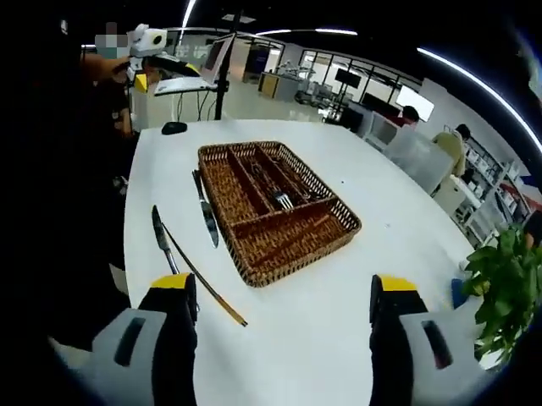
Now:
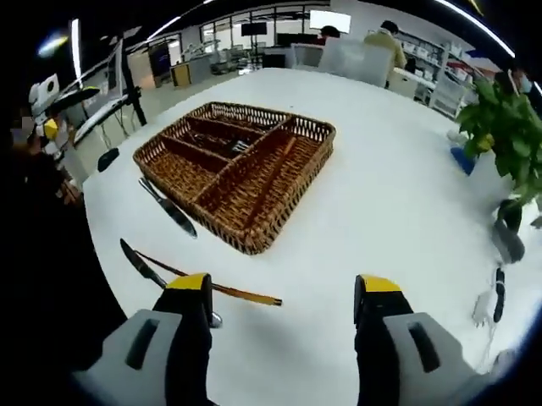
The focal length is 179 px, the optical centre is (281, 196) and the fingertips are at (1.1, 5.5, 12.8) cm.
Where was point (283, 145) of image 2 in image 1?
[316, 217]
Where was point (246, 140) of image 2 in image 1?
[291, 197]
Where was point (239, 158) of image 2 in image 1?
[279, 213]
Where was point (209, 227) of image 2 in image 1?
[230, 249]
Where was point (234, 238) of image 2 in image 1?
[243, 269]
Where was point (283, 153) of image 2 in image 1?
[313, 224]
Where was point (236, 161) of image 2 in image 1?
[275, 214]
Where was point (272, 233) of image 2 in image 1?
[270, 279]
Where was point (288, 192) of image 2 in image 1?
[297, 260]
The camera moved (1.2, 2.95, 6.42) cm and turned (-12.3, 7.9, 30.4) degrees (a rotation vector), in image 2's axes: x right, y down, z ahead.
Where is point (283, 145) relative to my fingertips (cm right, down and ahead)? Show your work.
Match in image 1: (316, 217)
Lens distortion: too large to triangulate
Depth by eye ≈ 32.9 cm
Right of the camera ≈ 0.3 cm
Down from the camera ≈ -9.8 cm
From the fingertips = (right, down, depth) - fingertips = (0.3, -9.8, 32.9) - (1.1, 5.5, 12.8) = (-0.8, -15.3, 20.1) cm
Between the fingers? no
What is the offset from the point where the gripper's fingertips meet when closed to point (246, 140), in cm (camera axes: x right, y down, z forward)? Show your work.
Match in image 1: (291, 197)
Lens distortion: too large to triangulate
Depth by eye ≈ 32.0 cm
Right of the camera ≈ -6.5 cm
Down from the camera ≈ -10.6 cm
From the fingertips = (right, down, depth) - fingertips = (-6.5, -10.6, 32.0) - (1.1, 5.5, 12.8) = (-7.6, -16.1, 19.2) cm
Between the fingers? no
